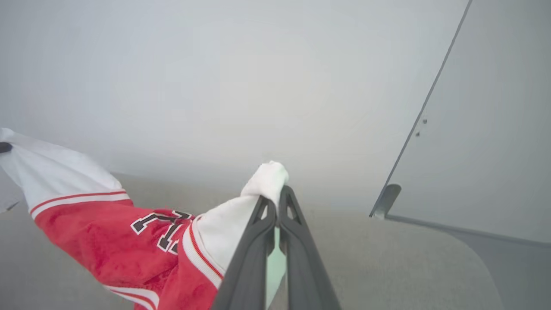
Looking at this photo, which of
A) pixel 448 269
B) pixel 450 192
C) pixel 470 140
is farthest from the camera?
pixel 450 192

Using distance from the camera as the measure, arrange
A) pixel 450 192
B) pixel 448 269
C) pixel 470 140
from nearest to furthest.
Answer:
pixel 448 269 < pixel 470 140 < pixel 450 192

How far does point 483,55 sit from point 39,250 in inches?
35.61

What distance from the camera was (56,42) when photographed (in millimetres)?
463

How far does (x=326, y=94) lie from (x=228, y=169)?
0.36 m

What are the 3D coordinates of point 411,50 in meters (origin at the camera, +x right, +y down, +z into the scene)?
(0.224, -0.174, 0.347)

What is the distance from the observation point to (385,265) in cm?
37.3

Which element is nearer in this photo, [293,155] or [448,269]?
[448,269]

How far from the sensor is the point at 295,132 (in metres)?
0.52

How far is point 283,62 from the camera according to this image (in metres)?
0.41

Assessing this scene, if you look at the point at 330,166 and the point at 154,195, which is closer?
the point at 154,195

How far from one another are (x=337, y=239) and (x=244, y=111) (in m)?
0.34

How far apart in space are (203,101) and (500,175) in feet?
2.56

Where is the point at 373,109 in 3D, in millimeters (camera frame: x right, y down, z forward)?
(201, -94, 440)

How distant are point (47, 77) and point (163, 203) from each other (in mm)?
480

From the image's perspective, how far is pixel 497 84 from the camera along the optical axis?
39.8cm

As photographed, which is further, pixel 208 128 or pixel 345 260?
pixel 208 128

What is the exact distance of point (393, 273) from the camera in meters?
0.36

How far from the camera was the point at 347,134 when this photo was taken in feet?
1.63

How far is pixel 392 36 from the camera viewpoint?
1.110 ft

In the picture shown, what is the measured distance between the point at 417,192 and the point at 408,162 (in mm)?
124

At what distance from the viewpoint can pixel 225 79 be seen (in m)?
0.46

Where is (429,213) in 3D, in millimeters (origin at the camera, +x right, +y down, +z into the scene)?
(461, 175, 633)
